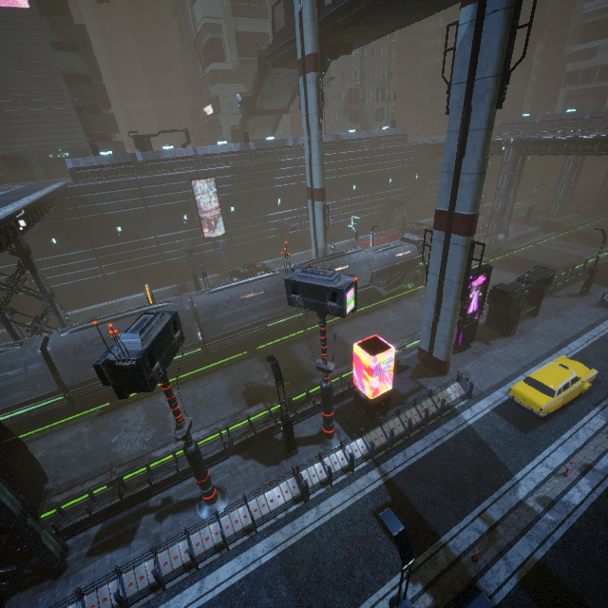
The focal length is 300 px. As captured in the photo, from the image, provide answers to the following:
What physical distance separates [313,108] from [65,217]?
82.0ft

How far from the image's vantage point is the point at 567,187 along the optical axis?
46250mm

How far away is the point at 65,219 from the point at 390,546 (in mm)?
35744

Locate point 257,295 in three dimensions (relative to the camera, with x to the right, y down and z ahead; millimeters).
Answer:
(-3675, -644, 24250)

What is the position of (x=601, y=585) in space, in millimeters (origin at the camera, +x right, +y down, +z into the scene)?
(10095, 9548, 10305)

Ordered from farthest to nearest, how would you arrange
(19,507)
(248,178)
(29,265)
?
(248,178), (29,265), (19,507)

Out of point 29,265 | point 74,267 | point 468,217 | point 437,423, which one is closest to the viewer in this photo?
point 468,217

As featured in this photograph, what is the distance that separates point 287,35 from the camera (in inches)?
988

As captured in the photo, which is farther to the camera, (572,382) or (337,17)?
(337,17)

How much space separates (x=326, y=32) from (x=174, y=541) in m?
31.2

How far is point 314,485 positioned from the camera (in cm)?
1377

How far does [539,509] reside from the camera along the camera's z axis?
12.4m

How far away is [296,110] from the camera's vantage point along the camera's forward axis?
6438cm

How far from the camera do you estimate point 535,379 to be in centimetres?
1591

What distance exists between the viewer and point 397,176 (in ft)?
151

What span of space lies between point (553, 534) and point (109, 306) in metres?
37.7

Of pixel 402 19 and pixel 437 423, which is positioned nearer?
pixel 437 423

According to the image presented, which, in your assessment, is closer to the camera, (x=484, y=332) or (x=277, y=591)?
(x=277, y=591)

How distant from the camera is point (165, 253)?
34312mm

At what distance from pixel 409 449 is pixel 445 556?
4.40m

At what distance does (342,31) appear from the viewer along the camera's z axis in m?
20.8

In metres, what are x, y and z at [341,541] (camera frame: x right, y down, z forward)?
(1.49, 9.39, 12.05)

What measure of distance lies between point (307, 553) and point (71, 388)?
16348mm
